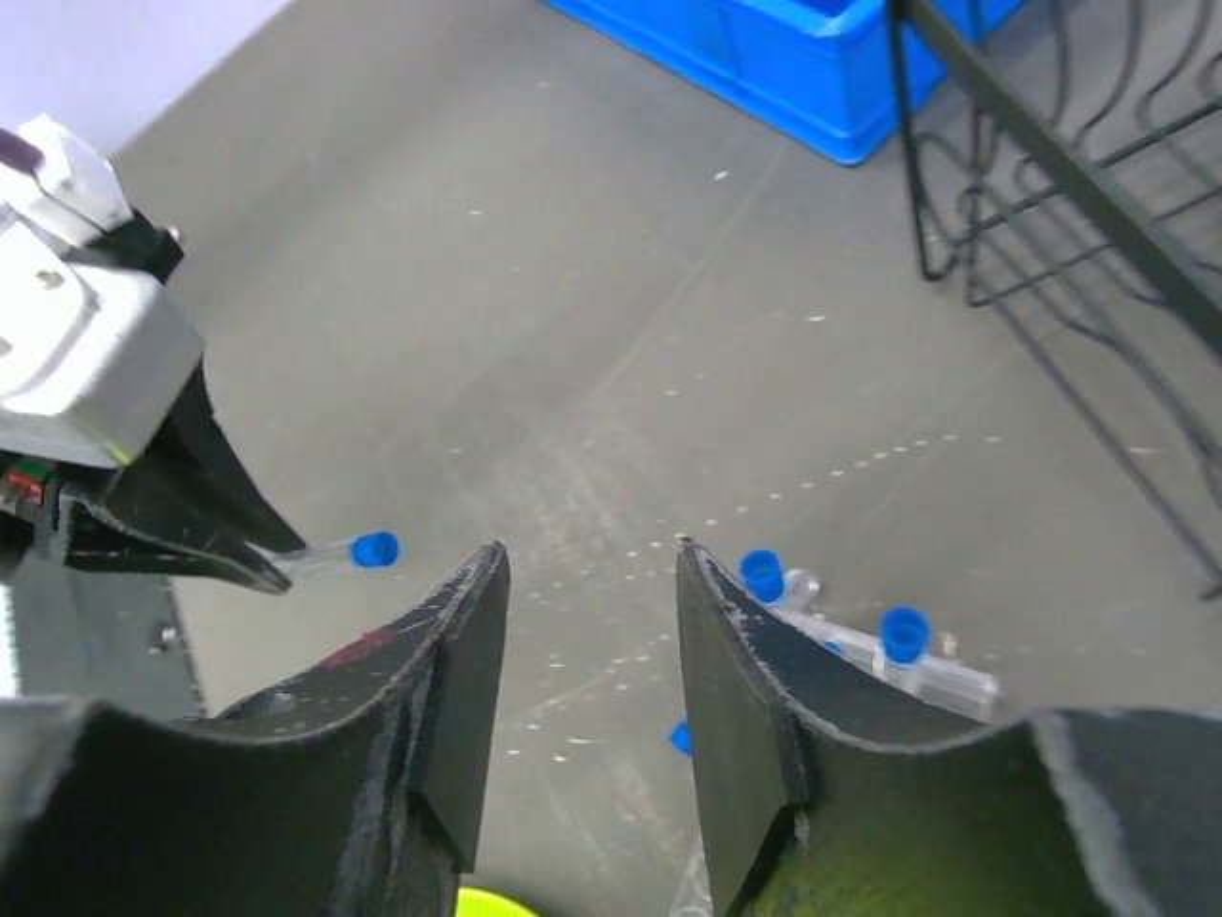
**Is the blue cap located at [905, 631] too wide for gripper fingers that max out at 3 cm? Yes or no?**
no

**Take the blue cap located at [905, 631] as the reference point: in the frame, is the rack located at [1066, 191] up or down from it?**
up

